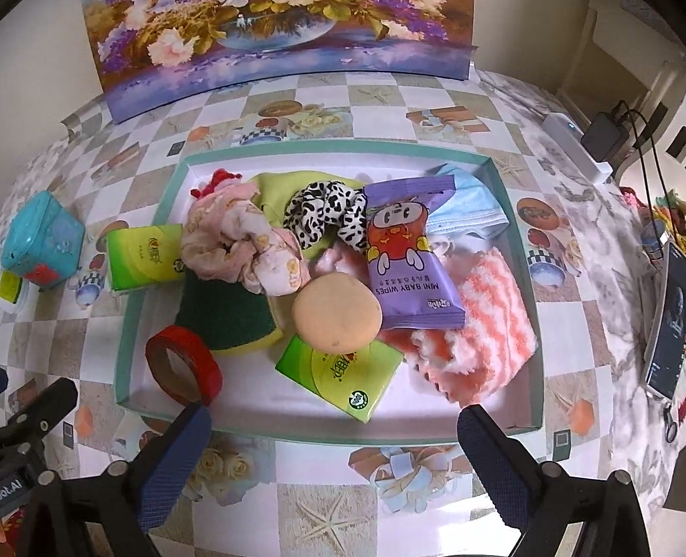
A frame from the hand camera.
- What's the camera's distance to pixel (302, 442)?
- 14.3 cm
- How far does the camera sit from pixel (380, 278)?
- 17.4 cm
- Pixel (514, 99) — depth?
- 34.8 cm
- what's the real distance pixel (380, 278) to pixel (514, 99)
- 42.0 cm
- How far is pixel (131, 99) away from pixel (302, 442)?
- 55.8 cm
- How far away does pixel (131, 99) sit from the point where this was shot?
- 33.8 cm
- I'm trying to tell which is farther from the camera, pixel (551, 445) or pixel (152, 164).
- Pixel (152, 164)
